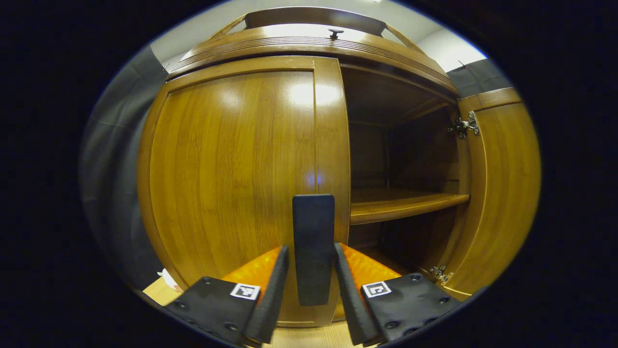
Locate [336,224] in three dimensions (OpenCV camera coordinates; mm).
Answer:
(28, 53, 144)

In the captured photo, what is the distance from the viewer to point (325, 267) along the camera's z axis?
11.1cm

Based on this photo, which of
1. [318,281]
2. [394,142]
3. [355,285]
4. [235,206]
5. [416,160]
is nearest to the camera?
[355,285]

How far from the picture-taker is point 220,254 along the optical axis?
0.460ft

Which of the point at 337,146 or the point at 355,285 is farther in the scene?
the point at 337,146

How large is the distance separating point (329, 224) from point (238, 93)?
17.8 centimetres

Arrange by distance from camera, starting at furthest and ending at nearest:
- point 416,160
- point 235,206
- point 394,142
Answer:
point 394,142, point 416,160, point 235,206

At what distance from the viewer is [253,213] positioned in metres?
0.144

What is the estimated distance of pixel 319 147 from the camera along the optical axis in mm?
147

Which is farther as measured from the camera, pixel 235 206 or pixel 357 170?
pixel 357 170

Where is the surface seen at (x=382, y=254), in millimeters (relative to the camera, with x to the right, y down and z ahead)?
(266, 313, 438)

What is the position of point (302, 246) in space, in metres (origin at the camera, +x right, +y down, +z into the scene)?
(-0.004, 0.062, 0.110)

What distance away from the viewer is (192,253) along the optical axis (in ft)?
0.442

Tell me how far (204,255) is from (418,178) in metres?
0.493

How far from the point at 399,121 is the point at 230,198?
0.490m

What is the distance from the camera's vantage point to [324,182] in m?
0.147

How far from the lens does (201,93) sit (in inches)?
5.16

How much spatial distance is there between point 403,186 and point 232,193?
0.458 meters

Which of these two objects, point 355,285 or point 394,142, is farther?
point 394,142

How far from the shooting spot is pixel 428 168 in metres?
0.310

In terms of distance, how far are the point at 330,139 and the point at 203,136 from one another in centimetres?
13.7

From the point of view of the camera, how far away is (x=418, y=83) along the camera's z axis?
6.65 inches

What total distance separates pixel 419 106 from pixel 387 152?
0.252 m
